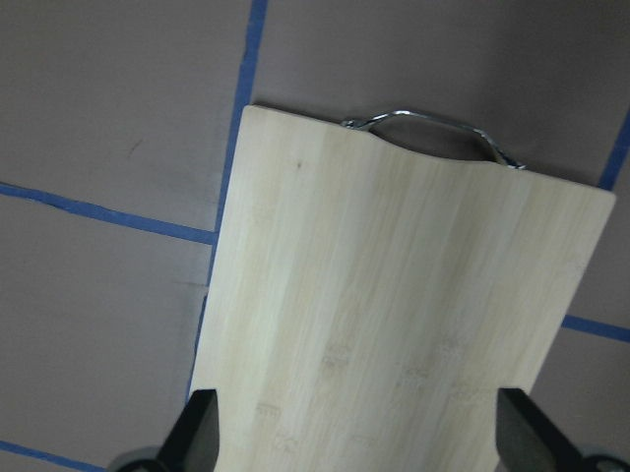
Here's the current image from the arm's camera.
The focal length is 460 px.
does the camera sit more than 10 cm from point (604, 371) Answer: yes
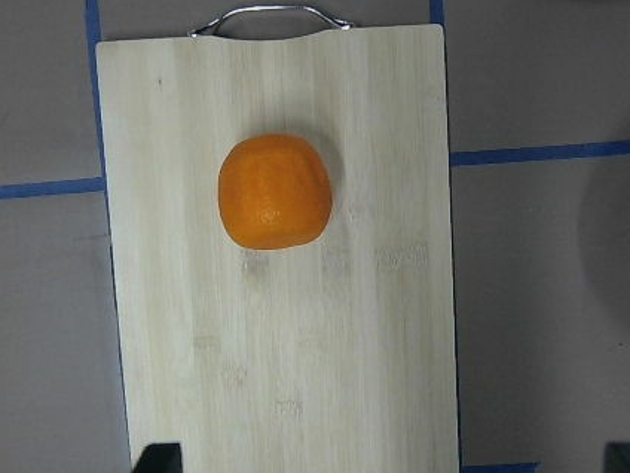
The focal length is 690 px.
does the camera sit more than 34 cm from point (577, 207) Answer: yes
